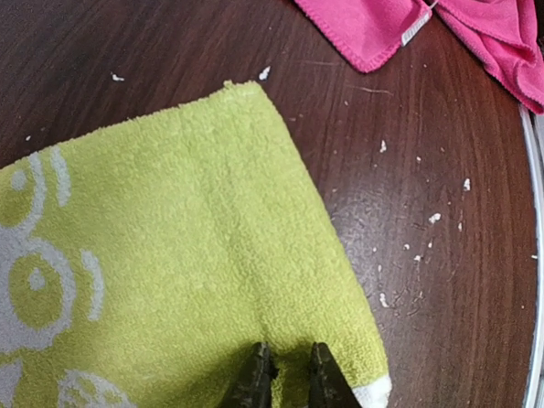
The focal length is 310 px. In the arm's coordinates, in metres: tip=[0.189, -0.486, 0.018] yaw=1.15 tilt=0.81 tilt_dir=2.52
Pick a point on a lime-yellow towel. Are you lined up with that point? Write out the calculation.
Lime-yellow towel: pixel (169, 243)
Where the gripper would land if lowered vertically: (289, 356)
Offset right in the picture: about -0.041 m
Offset up in the picture: about 0.034 m
Picture right, in the arm's axes = (cos(yaw), sin(yaw)) = (cos(1.15), sin(1.15)) = (0.408, 0.913)
Picture up, in the arm's axes = (-sin(yaw), cos(yaw)) = (-0.913, 0.408)
Move = offset right * picture right + offset up * picture up = -0.041 * (0.408, 0.913) + 0.034 * (-0.913, 0.408) = (-0.048, -0.024) m
New position = tip + move = (0.189, -0.486) + (-0.048, -0.024) = (0.141, -0.510) m
Distance to move = sqrt((-0.048)^2 + (-0.024)^2) = 0.054 m
Lined up (within 0.02 m)? 0.054 >= 0.02, so no
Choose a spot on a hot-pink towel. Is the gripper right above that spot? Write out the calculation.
Hot-pink towel: pixel (462, 5)
Where the gripper would land if lowered vertically: (289, 356)
Offset right in the picture: about 0.132 m
Offset up in the picture: about 0.220 m
Picture right, in the arm's axes = (cos(yaw), sin(yaw)) = (cos(1.15), sin(1.15)) = (0.408, 0.913)
Picture up, in the arm's axes = (-sin(yaw), cos(yaw)) = (-0.913, 0.408)
Move = offset right * picture right + offset up * picture up = 0.132 * (0.408, 0.913) + 0.220 * (-0.913, 0.408) = (-0.147, 0.210) m
New position = tip + move = (0.189, -0.486) + (-0.147, 0.210) = (0.042, -0.276) m
Distance to move = sqrt((-0.147)^2 + 0.210^2) = 0.256 m
Lined up (within 0.02 m)? 0.256 >= 0.02, so no
